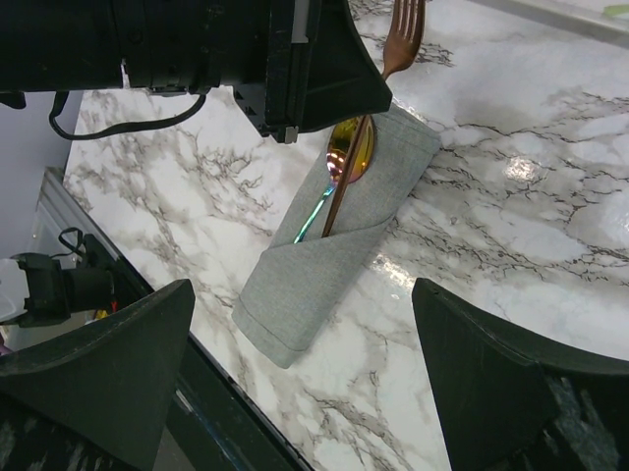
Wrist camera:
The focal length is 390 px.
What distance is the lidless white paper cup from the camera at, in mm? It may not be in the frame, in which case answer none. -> none
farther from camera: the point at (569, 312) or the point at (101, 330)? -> the point at (569, 312)
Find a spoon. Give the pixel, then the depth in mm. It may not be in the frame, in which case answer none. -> (341, 156), 310 mm
